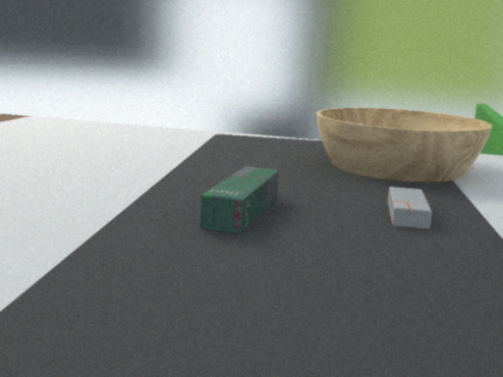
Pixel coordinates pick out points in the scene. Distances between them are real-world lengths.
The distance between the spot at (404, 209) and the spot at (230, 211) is 10.7 centimeters.
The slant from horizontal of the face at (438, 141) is 77°.
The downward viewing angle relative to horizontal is 14°.
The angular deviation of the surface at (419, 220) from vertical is 0°.
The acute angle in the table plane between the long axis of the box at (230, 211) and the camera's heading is 15°.
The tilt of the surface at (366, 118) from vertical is 14°.
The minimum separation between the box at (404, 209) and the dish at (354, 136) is 6.6 centimeters.
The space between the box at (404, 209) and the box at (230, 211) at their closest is 7.5 centimeters.
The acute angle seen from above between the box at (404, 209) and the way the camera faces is 8°.
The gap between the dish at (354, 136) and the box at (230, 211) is 10.3 centimeters.
